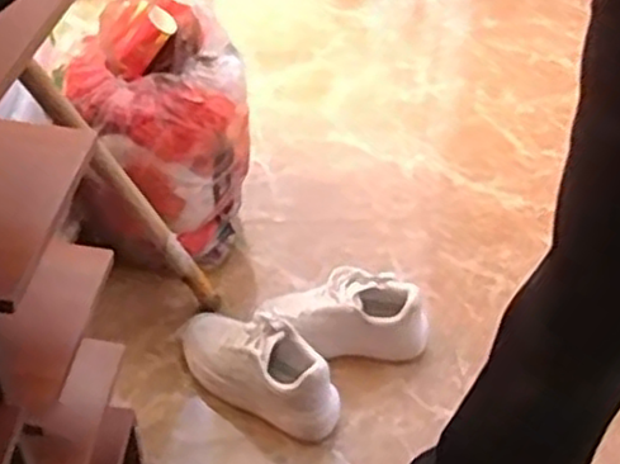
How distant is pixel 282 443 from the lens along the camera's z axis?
3.380 feet

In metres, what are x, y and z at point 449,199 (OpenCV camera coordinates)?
(0.228, -0.053, 1.389)

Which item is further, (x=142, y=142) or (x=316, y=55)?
(x=316, y=55)

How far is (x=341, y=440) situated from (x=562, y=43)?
1011 mm

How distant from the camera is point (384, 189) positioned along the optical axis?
4.612 ft

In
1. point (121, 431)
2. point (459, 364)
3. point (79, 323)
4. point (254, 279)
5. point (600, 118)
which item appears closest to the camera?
point (600, 118)

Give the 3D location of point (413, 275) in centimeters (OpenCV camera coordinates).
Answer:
(15.3, 6.4, 124.7)

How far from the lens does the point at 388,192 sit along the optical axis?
1.40 metres

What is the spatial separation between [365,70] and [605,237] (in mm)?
1212

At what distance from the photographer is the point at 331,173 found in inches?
56.86

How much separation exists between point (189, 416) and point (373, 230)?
1.350ft

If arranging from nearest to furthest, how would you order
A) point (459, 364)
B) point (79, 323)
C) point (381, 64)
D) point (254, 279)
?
point (79, 323)
point (459, 364)
point (254, 279)
point (381, 64)

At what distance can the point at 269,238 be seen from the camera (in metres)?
1.28

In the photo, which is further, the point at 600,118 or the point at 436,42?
the point at 436,42

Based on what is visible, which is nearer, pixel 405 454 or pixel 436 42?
pixel 405 454

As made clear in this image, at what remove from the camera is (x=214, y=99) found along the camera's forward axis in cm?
106.4

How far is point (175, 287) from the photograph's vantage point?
120.2 centimetres

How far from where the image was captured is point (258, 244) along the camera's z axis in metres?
1.28

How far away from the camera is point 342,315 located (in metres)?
1.08

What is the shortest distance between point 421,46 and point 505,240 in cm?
64.4

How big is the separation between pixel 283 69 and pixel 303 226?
59.1 centimetres

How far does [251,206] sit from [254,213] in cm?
1.8

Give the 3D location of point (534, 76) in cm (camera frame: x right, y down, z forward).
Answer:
(42.9, -29.8, 162.4)
